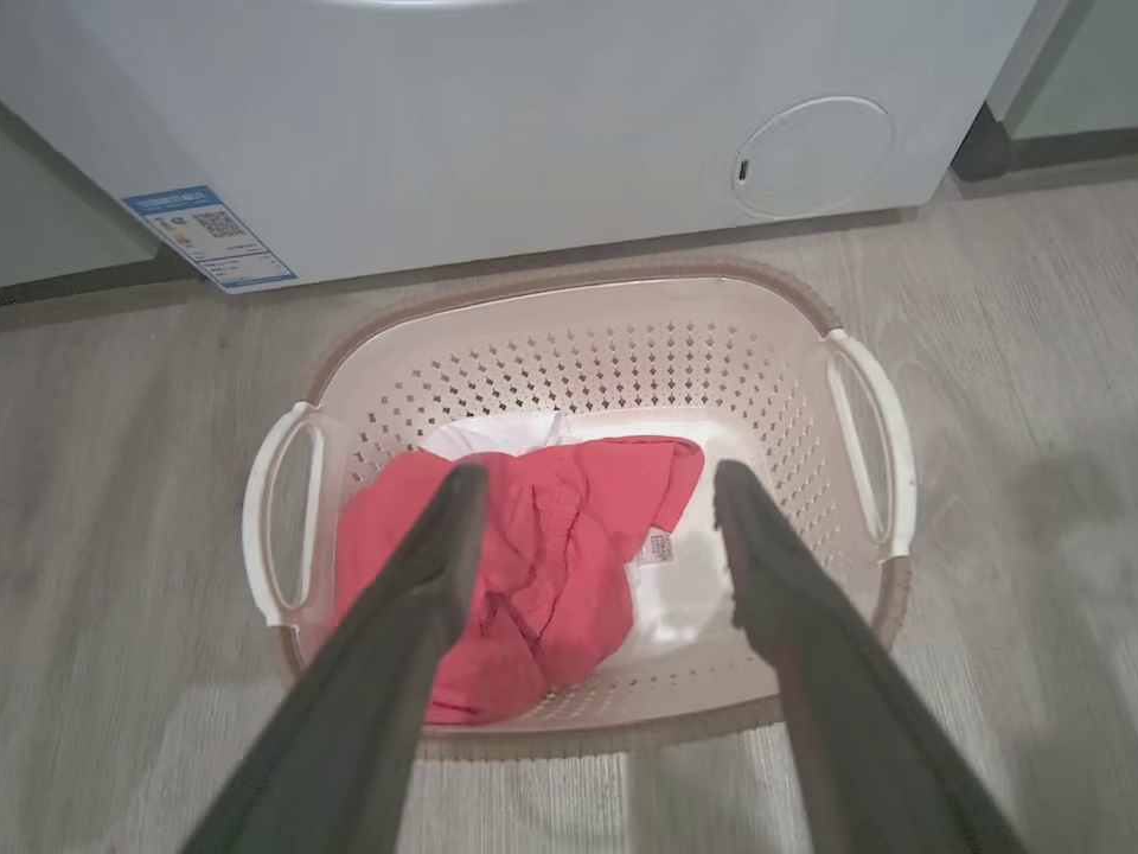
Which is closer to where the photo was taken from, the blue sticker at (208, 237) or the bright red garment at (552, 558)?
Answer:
bright red garment
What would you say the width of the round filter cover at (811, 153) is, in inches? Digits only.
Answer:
4.4
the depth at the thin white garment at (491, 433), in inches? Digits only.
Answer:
16.0
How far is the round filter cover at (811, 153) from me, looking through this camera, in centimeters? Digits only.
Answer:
40.4
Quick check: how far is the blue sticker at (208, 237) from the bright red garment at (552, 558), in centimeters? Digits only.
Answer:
35.6
